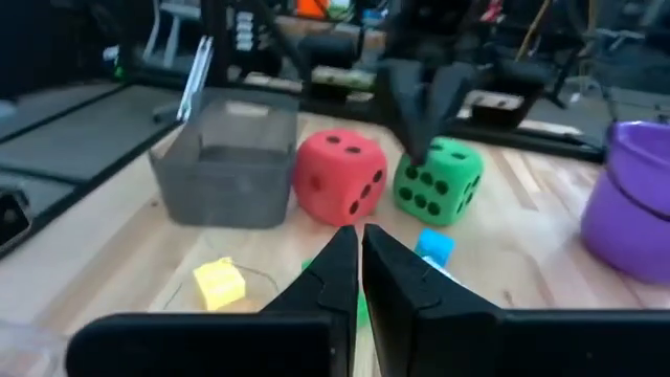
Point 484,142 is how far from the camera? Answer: The camera is 24.6 in from point 484,142.
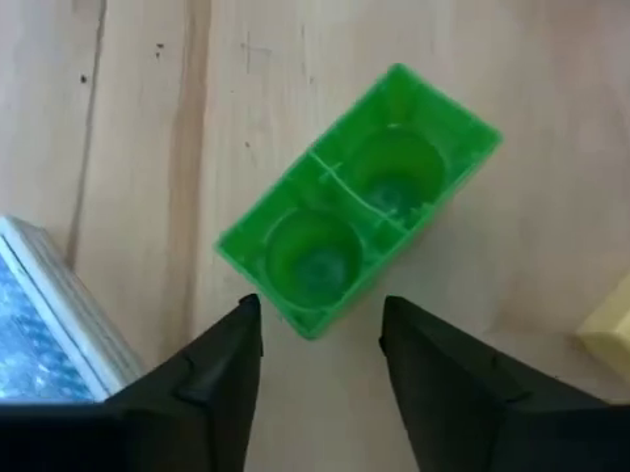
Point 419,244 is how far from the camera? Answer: The camera is 5.2 in from point 419,244.
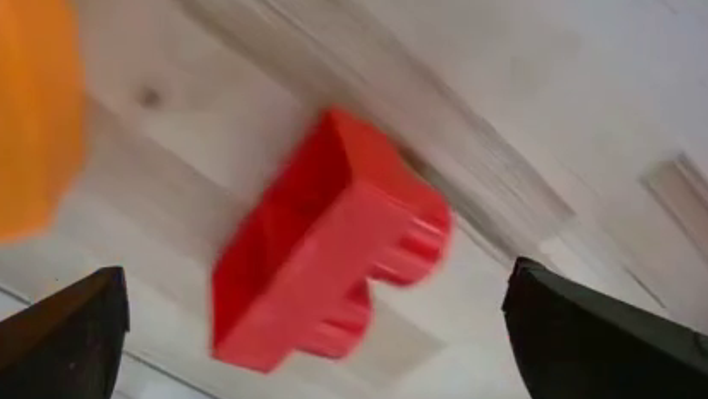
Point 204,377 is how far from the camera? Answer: The camera is 7.5 in from point 204,377.
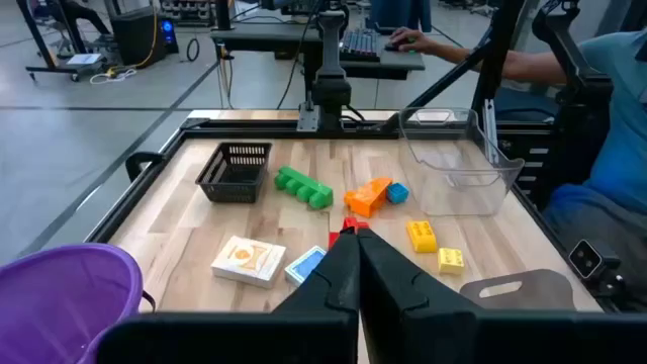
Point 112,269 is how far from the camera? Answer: The camera is 13.3 in from point 112,269.
